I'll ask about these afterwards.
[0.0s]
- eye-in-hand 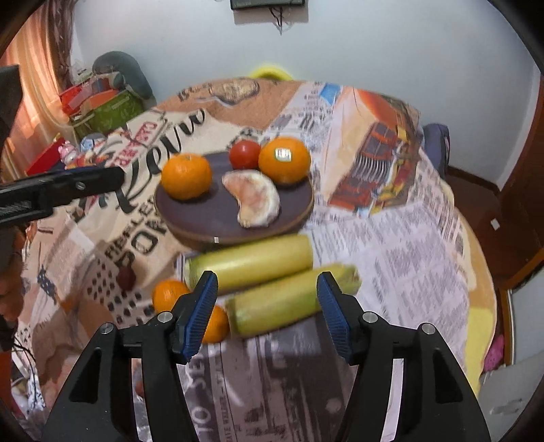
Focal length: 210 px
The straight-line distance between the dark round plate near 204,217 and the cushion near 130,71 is 154 cm.
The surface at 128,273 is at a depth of 18 cm.
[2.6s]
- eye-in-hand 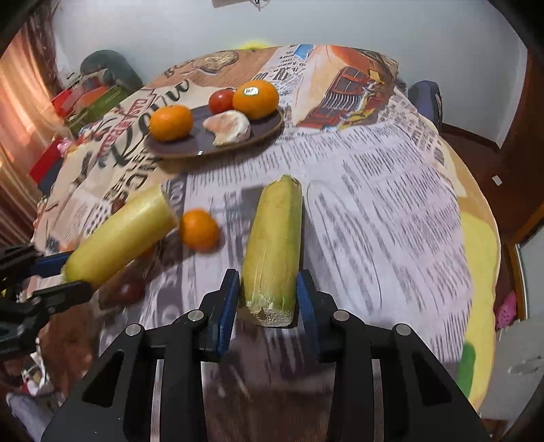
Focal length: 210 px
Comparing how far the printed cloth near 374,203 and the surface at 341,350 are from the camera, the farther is the printed cloth near 374,203.
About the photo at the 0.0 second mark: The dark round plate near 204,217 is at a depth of 22 cm.
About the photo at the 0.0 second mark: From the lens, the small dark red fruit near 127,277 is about 18 cm away.
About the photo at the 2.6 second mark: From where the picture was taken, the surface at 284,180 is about 17 cm away.
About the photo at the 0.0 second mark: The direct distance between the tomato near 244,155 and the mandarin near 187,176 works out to 9 cm.
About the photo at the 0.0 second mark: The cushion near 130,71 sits 93 cm from the camera.
